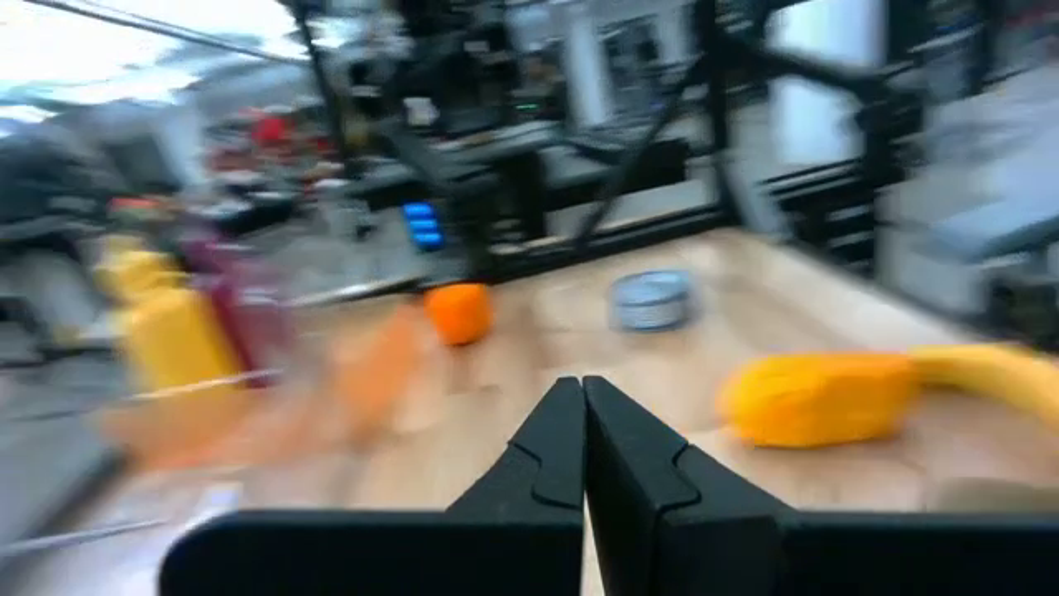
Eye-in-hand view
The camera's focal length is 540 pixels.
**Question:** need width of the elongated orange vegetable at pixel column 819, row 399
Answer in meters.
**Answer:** That'd be about 0.054 m.

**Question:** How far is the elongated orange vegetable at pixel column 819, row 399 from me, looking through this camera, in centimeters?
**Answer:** Looks like 31.5 cm.

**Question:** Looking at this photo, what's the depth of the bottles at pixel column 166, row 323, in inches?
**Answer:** 19.1 in, roughly.

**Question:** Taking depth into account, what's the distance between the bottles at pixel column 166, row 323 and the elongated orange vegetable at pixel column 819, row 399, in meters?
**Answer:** ~0.536 m

